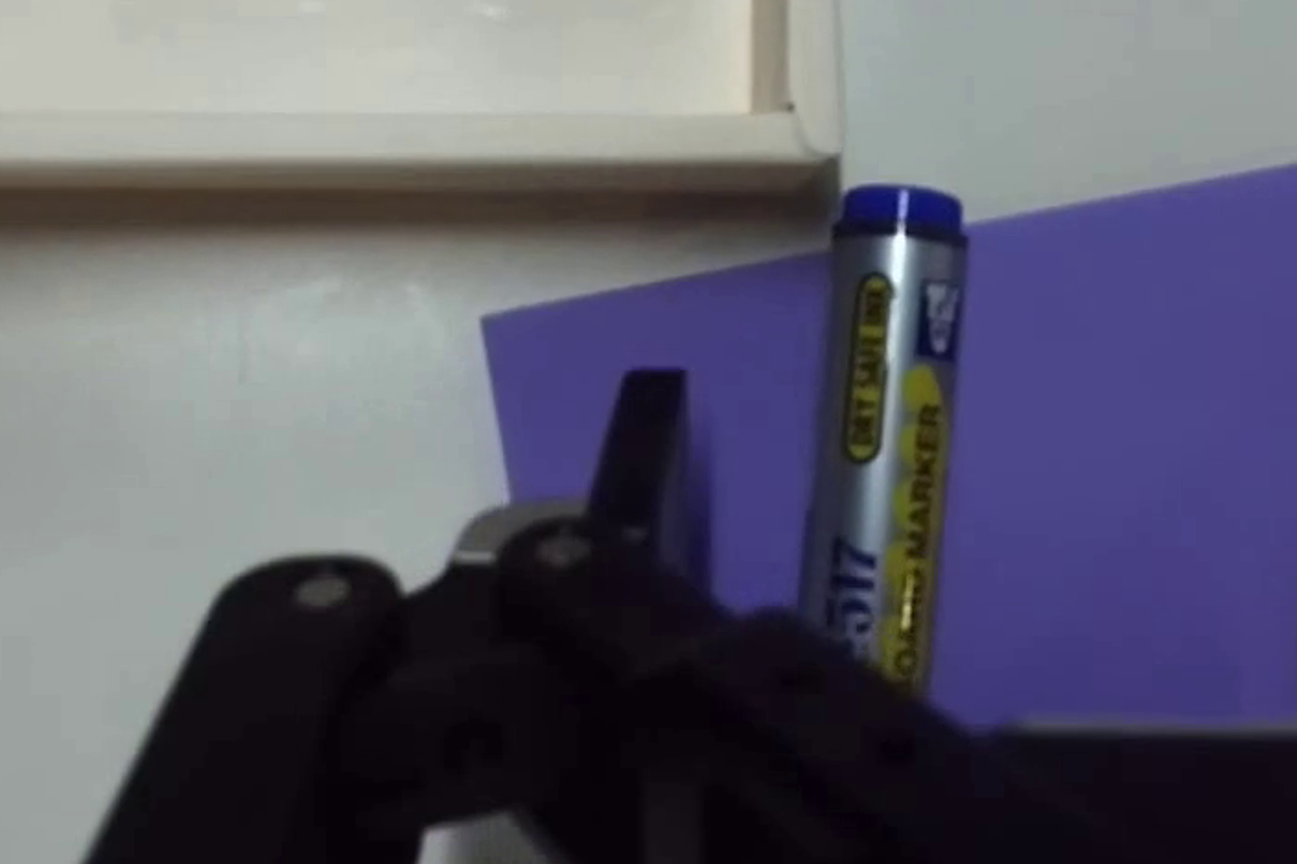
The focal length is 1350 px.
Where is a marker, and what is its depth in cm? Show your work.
Pixel: (899, 245)
Edge pixels: (820, 431), (950, 443)
Span in pixels = sqrt((950 - 820)**2 + (443 - 431)**2) = 131 px
Physical span ~ 1.7 cm
Distance = focal length * physical span / span in pixels = 1350 * 1.7 / 131 = 17.5 cm
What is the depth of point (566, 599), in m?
0.109
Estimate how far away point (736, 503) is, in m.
0.184
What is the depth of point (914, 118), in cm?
20.0
